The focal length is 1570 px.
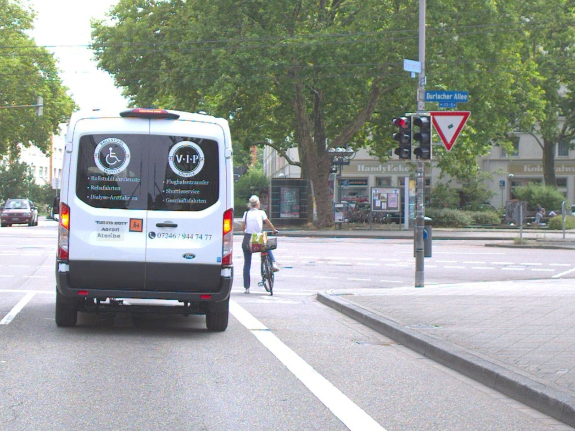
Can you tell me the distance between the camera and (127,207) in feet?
57.0

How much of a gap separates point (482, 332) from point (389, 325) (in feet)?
6.07

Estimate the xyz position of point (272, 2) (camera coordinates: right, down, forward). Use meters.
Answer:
(-0.75, -10.51, 78.28)

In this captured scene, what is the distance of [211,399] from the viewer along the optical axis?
12196 mm

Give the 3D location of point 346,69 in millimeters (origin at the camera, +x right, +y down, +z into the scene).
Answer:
(2609, -6416, 69616)

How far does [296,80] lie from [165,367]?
63865mm

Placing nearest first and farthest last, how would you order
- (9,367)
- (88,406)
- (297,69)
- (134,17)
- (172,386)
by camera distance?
(88,406) → (172,386) → (9,367) → (297,69) → (134,17)

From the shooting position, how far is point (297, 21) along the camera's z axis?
75.7m

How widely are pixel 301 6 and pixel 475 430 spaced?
207ft

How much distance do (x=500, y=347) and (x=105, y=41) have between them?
196 ft

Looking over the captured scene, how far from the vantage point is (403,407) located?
12035 mm

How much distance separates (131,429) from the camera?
10.3 m

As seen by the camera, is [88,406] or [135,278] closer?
[88,406]

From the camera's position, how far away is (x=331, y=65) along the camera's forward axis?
2797 inches

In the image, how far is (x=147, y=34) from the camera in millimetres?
72714

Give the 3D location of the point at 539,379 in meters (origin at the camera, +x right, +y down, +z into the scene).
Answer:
(2.05, 1.33, 12.88)

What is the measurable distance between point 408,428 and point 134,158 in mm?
7538

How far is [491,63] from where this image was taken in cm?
6865

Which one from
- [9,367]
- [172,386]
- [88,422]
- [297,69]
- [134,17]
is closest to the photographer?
[88,422]

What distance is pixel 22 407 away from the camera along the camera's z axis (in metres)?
11.2

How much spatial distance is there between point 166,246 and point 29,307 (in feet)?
15.5

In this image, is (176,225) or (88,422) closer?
(88,422)

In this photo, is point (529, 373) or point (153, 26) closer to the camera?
point (529, 373)
